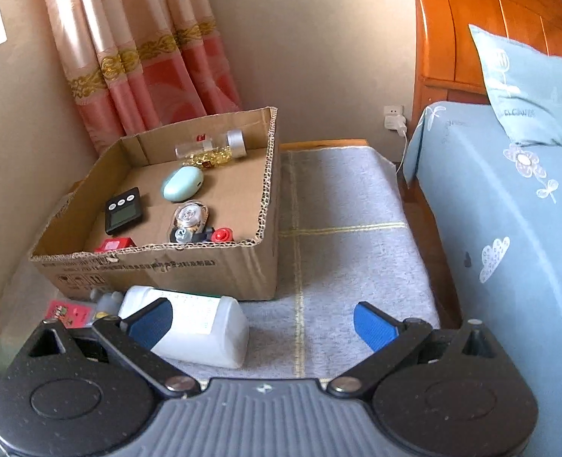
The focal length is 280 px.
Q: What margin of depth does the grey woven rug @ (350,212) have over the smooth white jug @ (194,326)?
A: The grey woven rug @ (350,212) is farther by 14.1 centimeters.
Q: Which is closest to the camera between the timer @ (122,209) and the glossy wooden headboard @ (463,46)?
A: That's the timer.
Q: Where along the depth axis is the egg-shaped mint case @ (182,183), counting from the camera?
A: That's 31.9 centimeters.
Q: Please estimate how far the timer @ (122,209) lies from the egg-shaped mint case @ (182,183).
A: approx 8.6 centimeters
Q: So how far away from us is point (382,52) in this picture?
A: I'd say 83.9 centimeters.
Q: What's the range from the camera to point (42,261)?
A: The depth is 19.9 centimeters.
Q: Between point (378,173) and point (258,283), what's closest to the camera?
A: Point (258,283), by the look of it.
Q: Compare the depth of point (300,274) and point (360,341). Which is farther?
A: Point (300,274), I'd say.
